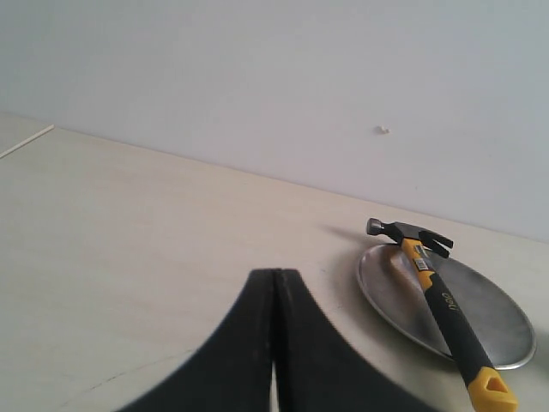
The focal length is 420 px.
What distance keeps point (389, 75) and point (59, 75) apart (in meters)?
0.52

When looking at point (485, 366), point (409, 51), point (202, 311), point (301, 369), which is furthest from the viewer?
point (409, 51)

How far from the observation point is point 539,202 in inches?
29.13

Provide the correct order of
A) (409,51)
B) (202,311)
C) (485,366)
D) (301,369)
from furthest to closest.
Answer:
(409,51) > (202,311) > (485,366) > (301,369)

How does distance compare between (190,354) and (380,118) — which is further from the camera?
(380,118)

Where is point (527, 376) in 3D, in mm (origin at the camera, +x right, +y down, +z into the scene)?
(254, 190, 426)

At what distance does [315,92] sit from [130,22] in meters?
0.30

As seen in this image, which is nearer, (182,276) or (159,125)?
(182,276)

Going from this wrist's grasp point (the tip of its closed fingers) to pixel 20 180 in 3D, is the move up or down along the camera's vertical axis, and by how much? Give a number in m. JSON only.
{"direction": "up", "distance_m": 0.040}

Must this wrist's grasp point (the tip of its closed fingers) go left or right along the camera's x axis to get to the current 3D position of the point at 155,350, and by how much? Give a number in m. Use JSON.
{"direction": "left", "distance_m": 0.099}

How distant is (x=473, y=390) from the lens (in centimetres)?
29.8

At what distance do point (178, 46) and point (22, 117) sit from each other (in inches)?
12.25

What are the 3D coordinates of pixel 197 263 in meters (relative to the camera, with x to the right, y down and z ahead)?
(-0.084, 0.086, 0.472)

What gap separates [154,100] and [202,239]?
294mm

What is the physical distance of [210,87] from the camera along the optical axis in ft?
2.22

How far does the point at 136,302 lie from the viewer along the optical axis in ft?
1.31

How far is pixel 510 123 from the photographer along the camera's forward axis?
67.7 cm

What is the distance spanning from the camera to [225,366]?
0.07 m

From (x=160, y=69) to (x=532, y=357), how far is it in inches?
24.10

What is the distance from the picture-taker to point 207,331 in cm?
38.5

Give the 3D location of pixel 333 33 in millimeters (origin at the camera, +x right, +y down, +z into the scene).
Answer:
(89, -226, 627)

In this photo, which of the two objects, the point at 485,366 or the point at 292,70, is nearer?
the point at 485,366

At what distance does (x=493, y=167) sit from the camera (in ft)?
2.35

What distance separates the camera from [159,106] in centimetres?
70.0

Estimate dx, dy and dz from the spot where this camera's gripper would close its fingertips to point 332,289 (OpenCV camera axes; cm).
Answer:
(6.6, 8.5, 36.1)

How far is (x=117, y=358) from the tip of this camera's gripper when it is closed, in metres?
0.27

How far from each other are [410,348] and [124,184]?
42.4 centimetres
